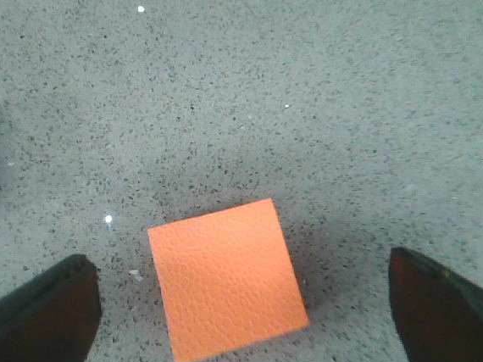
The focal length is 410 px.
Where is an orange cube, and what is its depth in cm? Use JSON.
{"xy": [230, 292], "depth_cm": 18.3}
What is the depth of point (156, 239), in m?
0.19
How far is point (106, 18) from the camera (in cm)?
30.2
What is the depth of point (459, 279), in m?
0.08
